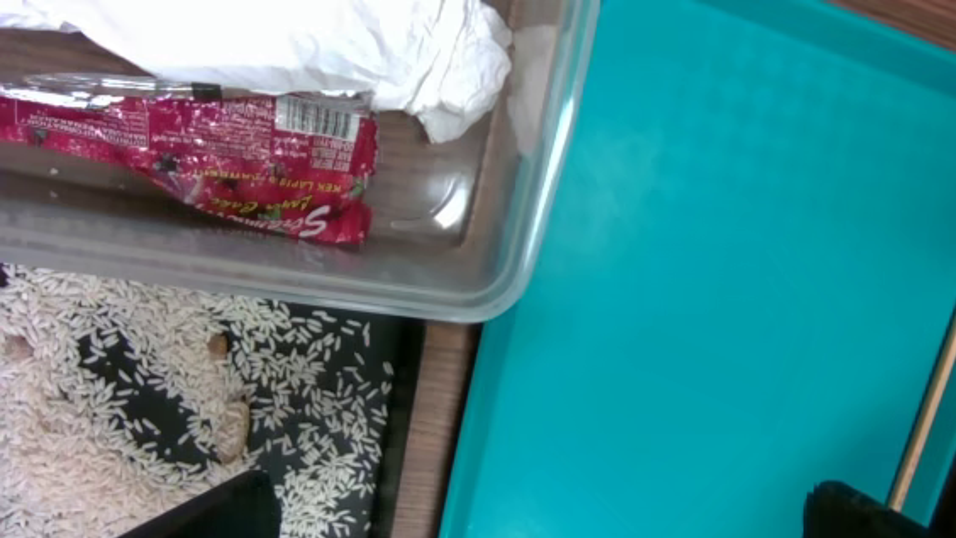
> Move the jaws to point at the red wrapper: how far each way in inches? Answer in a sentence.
Move 4.6 inches to the left and 1.1 inches up.
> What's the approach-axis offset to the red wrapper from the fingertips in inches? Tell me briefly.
6.3 inches in the pointing direction.
